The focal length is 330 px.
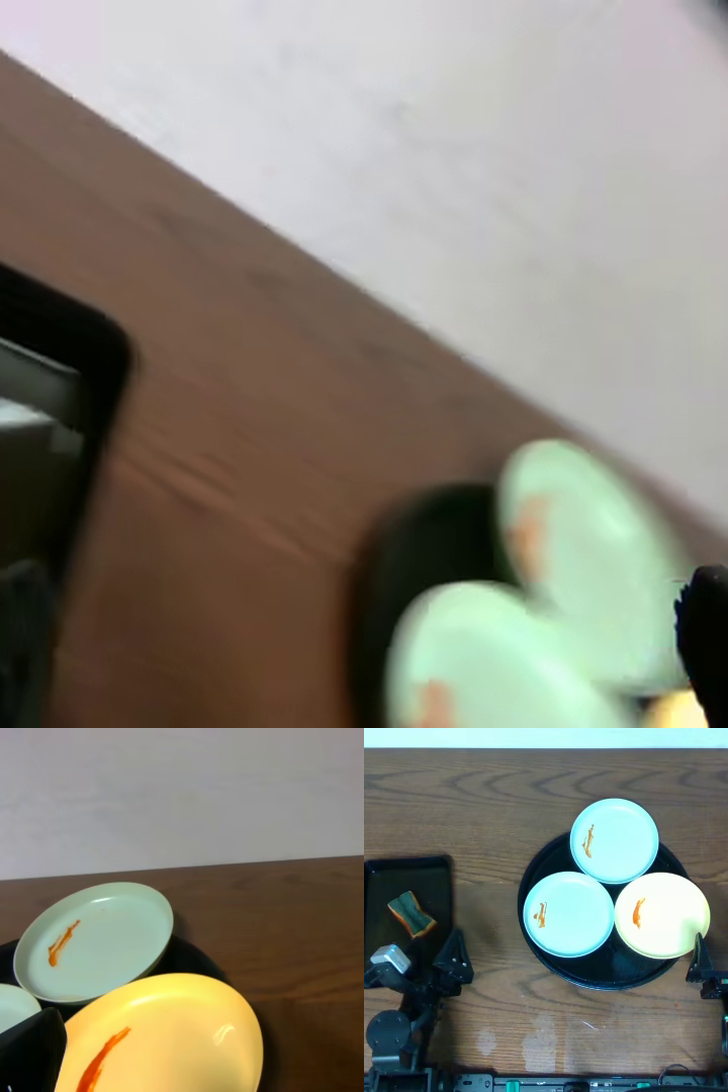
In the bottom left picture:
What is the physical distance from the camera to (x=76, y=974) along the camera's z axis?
368 millimetres

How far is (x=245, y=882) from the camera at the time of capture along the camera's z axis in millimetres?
542

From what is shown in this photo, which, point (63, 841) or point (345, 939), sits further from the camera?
point (63, 841)

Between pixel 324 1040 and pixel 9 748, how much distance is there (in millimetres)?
602

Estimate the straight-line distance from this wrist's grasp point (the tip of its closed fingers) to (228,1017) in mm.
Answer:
183

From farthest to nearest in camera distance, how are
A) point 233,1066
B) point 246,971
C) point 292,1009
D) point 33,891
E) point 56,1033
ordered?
point 33,891, point 246,971, point 292,1009, point 233,1066, point 56,1033

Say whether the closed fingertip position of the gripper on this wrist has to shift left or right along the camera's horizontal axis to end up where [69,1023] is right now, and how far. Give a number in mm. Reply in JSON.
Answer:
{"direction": "left", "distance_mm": 105}

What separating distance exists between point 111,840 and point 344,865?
0.42m

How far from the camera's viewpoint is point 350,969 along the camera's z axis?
1.103ft

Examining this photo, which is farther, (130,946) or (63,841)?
(63,841)

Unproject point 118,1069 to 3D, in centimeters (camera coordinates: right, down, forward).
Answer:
(-4.8, 12.4, 26.0)

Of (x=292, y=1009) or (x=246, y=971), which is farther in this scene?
(x=246, y=971)

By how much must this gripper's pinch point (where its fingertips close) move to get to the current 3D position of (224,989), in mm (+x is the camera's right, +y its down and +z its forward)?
(27, 34, 186)

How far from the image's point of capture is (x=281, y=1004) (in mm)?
313

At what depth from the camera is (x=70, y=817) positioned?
59.1 cm

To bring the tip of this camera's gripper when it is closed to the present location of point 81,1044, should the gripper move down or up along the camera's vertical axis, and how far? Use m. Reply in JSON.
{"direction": "down", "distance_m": 0.078}

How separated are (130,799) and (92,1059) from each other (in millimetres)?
423

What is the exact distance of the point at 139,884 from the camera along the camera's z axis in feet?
1.44

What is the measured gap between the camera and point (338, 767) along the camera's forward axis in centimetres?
50.1

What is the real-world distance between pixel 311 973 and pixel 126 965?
0.657 ft

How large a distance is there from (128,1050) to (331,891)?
36.8 centimetres

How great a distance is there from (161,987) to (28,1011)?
131 millimetres

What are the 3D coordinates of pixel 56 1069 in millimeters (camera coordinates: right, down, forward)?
(-35, 45, 96)

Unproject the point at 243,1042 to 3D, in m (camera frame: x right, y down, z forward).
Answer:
(0.047, 0.100, 0.244)

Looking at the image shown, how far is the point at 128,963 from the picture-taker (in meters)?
0.36

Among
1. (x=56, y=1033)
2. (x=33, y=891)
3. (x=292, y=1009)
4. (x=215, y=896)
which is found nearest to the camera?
(x=56, y=1033)

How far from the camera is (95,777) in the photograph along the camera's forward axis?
1.804 ft
